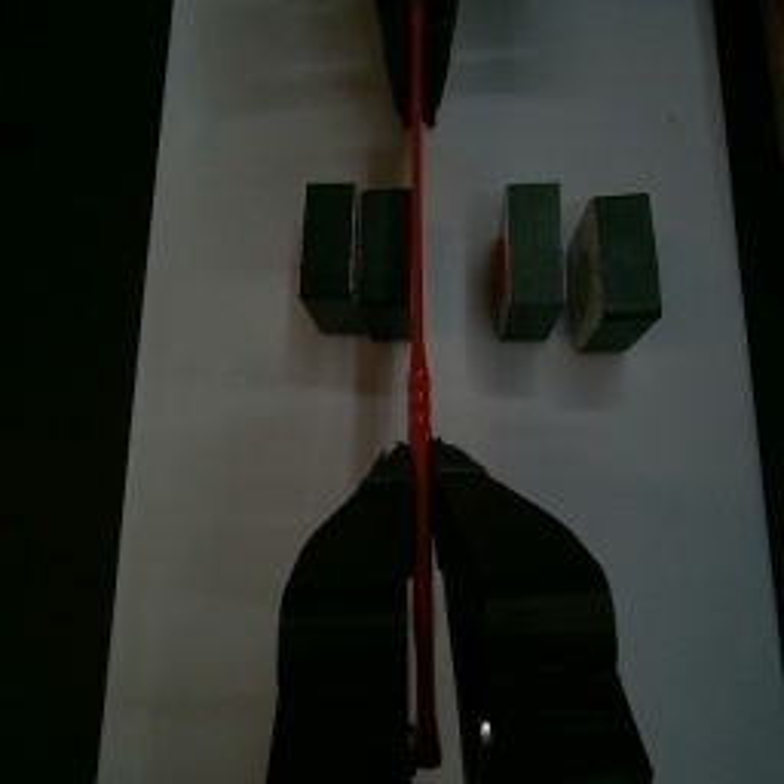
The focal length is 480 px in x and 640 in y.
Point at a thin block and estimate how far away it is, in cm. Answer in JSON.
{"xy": [329, 267], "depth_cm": 15.9}
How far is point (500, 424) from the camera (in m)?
0.180
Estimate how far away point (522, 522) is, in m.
0.087
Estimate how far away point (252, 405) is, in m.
0.191
